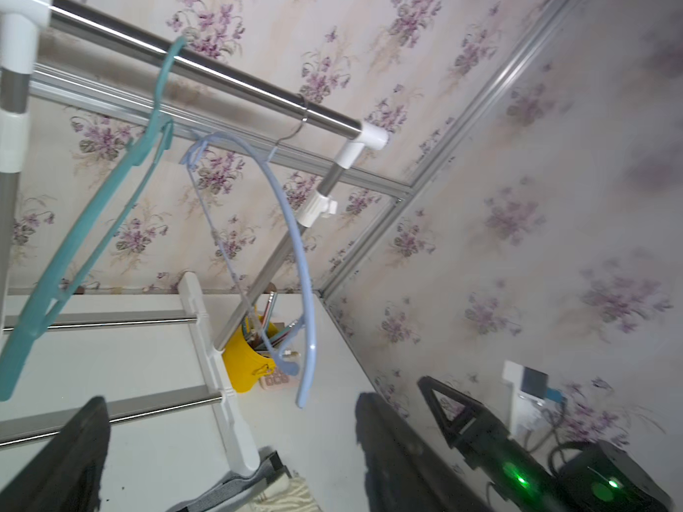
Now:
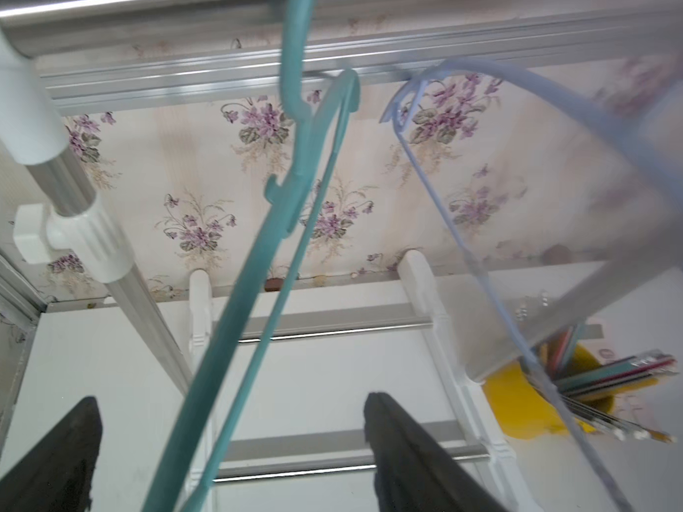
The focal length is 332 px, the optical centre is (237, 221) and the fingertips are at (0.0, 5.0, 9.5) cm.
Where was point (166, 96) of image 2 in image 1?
[36, 88]
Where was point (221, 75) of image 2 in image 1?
[82, 90]
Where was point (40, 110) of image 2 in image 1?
[34, 49]
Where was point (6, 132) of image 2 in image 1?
[15, 50]
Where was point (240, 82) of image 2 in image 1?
[94, 100]
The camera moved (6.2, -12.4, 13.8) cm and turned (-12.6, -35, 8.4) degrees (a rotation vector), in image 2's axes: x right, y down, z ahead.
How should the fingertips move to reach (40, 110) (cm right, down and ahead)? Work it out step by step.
In image 1: (34, 49)
Lens distortion: small
Corrected for the turn = (34, 49) rotated by (12.6, 35, -8.4) degrees = (222, 2)
Parallax in x = 222 - 40 = 182 px
Pixels from centre = 222 - 237 = -15 px
Depth = (focal length × move right - pixels from centre × move ahead) / parallax = (332 × 6.2 - (-15) × 13.8) / 182 = (2058.4 - (-207)) / 182 = 2265.4 / 182 = 12.4 cm
Right of the camera ≈ -7.3 cm
Down from the camera ≈ -3.9 cm
Offset = (right, down, depth) - fingertips = (-7.3, -3.9, 12.4) - (0.0, 5.0, 9.5) = (-7.3, -8.9, 2.9) cm
Would closing now pinch that exact spot? no
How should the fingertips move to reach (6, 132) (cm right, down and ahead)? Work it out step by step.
In image 1: (15, 50)
Lens distortion: small
Corrected for the turn = (15, 50) rotated by (12.6, 35, -8.4) degrees = (209, 11)
Parallax in x = 209 - 6 = 203 px
Pixels from centre = 209 - 237 = -28 px
Depth = (focal length × move right - pixels from centre × move ahead) / parallax = (332 × 6.2 - (-28) × 13.8) / 203 = (2058.4 - (-386.4)) / 203 = 2444.8 / 203 = 12.0 cm
Right of the camera ≈ -8.3 cm
Down from the camera ≈ -3.0 cm
Offset = (right, down, depth) - fingertips = (-8.3, -3.0, 12.0) - (0.0, 5.0, 9.5) = (-8.3, -8.0, 2.5) cm
Would closing now pinch that exact spot? no
